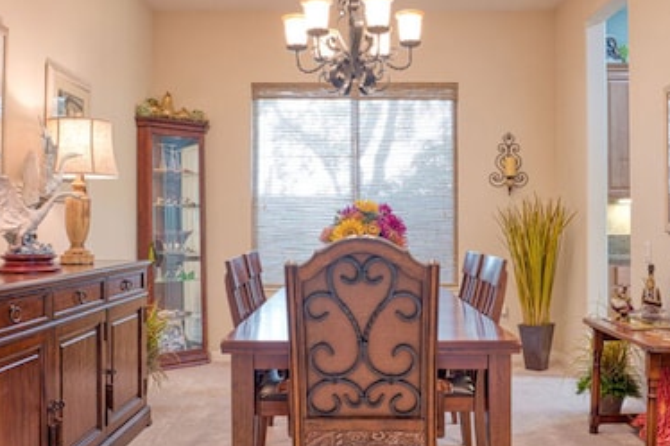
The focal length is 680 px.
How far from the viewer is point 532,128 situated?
19.2ft

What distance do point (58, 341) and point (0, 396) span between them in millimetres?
442

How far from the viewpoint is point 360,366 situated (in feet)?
7.05

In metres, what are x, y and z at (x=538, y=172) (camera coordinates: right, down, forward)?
(1.75, -0.43, 5.82)

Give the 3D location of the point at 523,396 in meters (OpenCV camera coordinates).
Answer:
(1.24, 1.14, 4.46)

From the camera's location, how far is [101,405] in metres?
3.22

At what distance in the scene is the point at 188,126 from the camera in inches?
222

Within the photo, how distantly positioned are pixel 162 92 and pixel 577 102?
3438 millimetres

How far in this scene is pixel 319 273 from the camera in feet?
6.92

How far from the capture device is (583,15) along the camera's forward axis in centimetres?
509

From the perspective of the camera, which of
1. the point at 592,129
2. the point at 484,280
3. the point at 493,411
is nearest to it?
the point at 493,411

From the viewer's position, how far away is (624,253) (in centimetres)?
591

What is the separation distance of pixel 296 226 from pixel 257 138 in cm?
83

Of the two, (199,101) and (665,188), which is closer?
(665,188)

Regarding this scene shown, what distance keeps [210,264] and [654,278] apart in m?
3.52

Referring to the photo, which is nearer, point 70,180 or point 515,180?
point 70,180

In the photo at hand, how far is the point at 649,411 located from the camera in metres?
2.98

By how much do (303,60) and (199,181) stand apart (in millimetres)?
1391

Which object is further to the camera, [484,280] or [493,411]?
[484,280]

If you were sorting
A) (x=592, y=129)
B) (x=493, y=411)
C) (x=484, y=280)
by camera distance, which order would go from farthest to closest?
(x=592, y=129) > (x=484, y=280) > (x=493, y=411)

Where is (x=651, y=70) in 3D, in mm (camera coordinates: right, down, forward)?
(1857, -893, 3957)

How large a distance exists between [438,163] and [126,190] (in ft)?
8.42

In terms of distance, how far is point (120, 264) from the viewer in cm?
353
